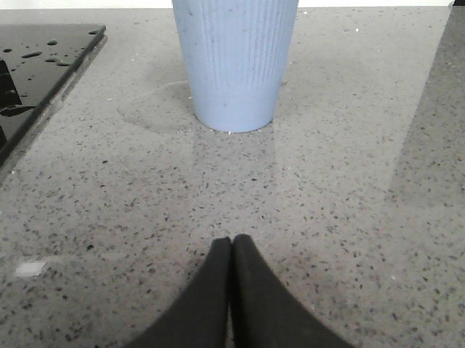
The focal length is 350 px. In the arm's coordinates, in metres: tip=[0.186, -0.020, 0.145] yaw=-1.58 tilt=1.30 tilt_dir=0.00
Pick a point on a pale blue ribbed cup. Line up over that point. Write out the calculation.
Pale blue ribbed cup: at (234, 61)
Spot straight below the gripper: (240, 313)
Error right in the image ≈ 0.003 m
Error up in the image ≈ 0.121 m
Image right, in the arm's axes = (cos(yaw), sin(yaw)) = (cos(-1.58), sin(-1.58)) = (-0.009, -1.000)
Image up, in the arm's axes = (-sin(yaw), cos(yaw)) = (1.000, -0.009)
Move = error right · image right + error up · image up = 0.003 · (-0.009, -1.000) + 0.121 · (1.000, -0.009) = (0.121, -0.004) m
Target = tip + move = (0.186, -0.020) + (0.121, -0.004) = (0.307, -0.024) m
Distance to move = √(0.121² + (-0.004)²) = 0.121 m
Lined up to begin with (within 0.02 m)? 0.121 ≥ 0.02, so no
